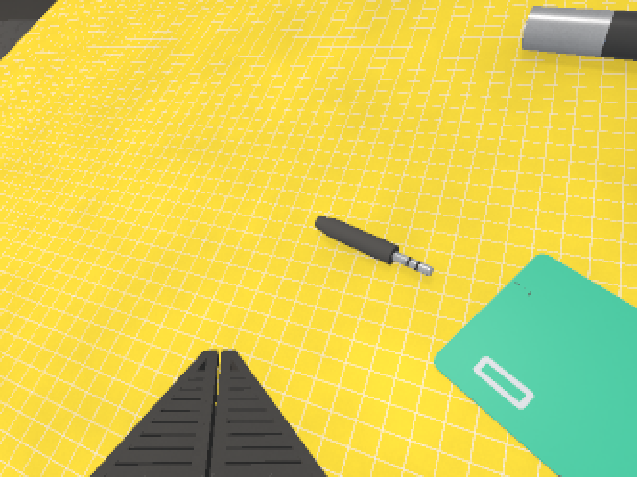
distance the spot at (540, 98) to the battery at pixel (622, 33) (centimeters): 3.6
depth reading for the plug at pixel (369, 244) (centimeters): 18.4
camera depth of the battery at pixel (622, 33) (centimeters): 20.5
